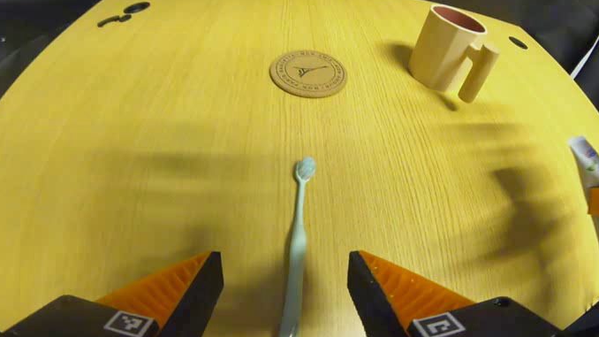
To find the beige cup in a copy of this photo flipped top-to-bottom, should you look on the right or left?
right
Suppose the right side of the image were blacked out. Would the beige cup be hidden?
yes
